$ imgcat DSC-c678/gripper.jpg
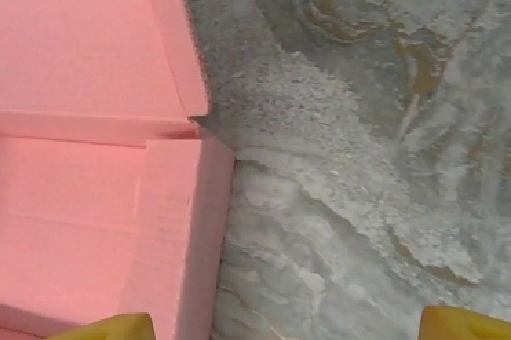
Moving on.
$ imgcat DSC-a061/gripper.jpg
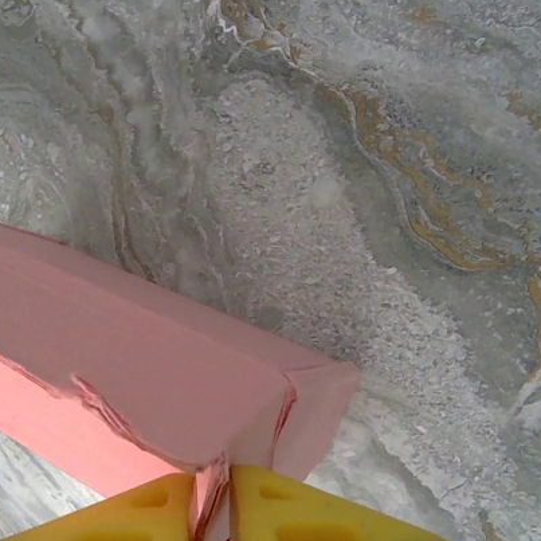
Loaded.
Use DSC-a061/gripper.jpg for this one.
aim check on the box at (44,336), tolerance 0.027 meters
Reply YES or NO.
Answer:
NO
